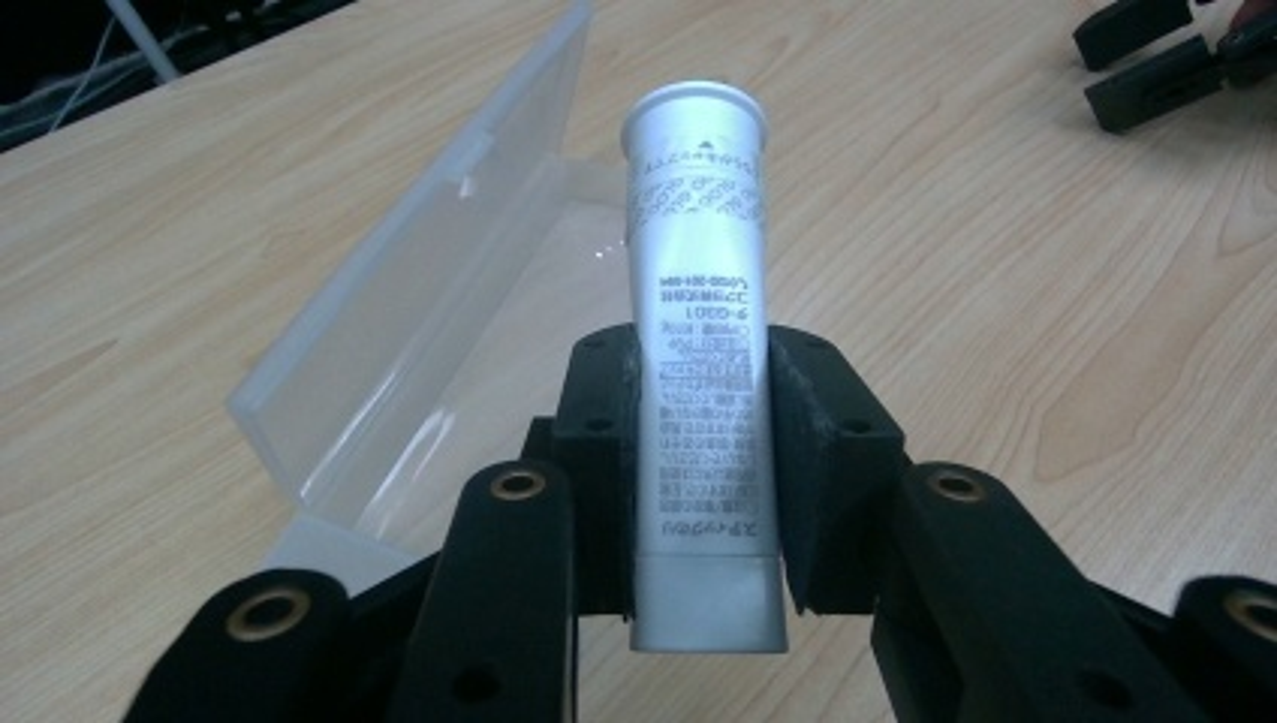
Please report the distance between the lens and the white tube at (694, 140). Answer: Somewhere near 11.9 centimeters.
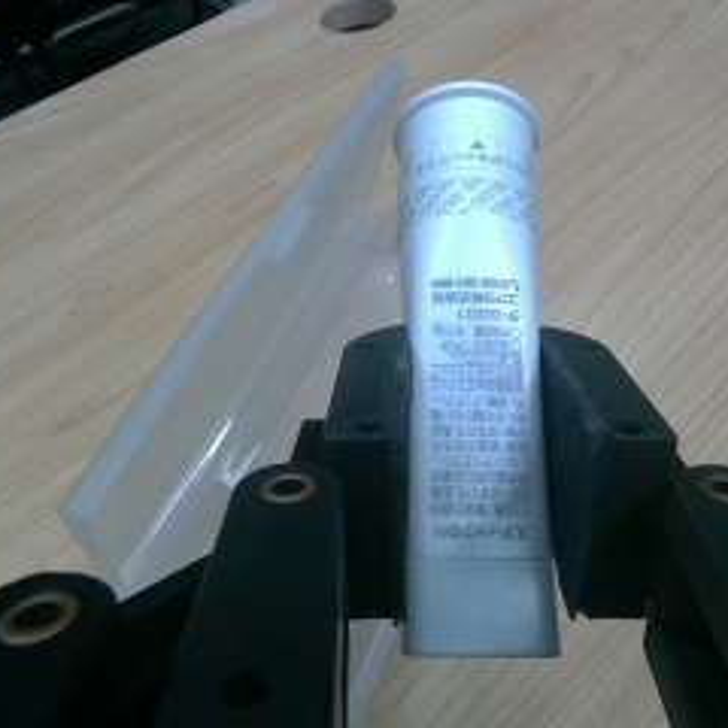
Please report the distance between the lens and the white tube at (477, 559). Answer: Somewhere near 8.8 centimeters.
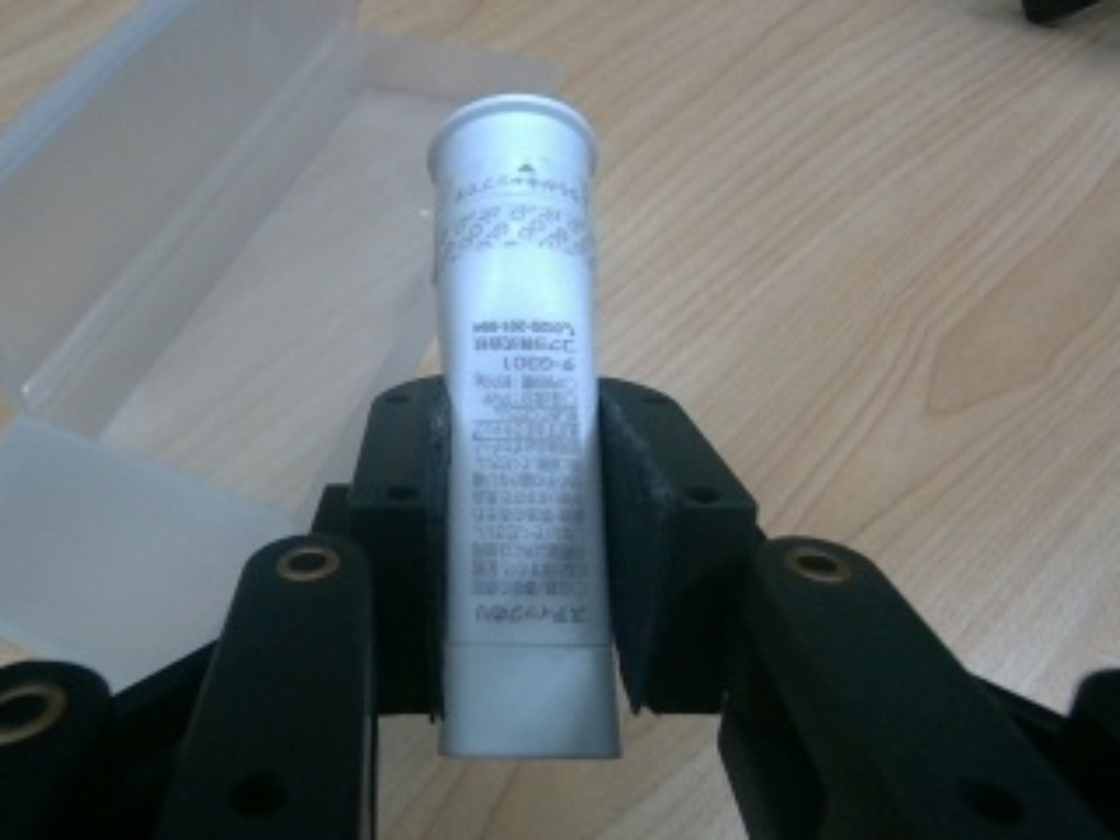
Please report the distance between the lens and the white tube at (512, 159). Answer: Somewhere near 11.9 centimeters.
